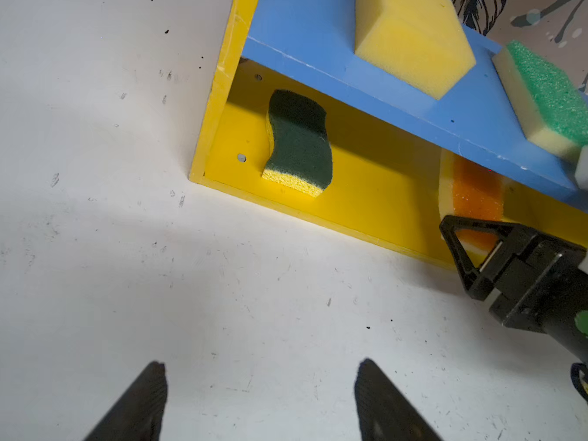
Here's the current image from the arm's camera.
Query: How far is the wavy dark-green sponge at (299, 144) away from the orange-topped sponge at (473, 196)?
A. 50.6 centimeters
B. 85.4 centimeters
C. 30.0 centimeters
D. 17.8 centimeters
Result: D
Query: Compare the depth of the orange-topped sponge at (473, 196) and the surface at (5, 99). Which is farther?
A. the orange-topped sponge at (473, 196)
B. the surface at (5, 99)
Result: A
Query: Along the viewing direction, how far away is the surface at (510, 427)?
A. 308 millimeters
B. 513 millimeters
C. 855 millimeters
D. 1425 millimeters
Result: A
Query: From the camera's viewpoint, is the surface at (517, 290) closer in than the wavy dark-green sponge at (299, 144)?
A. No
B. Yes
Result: B
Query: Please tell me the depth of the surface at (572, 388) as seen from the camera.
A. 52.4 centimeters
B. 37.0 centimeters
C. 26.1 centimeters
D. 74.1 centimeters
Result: B
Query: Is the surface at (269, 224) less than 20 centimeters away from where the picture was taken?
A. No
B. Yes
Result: A
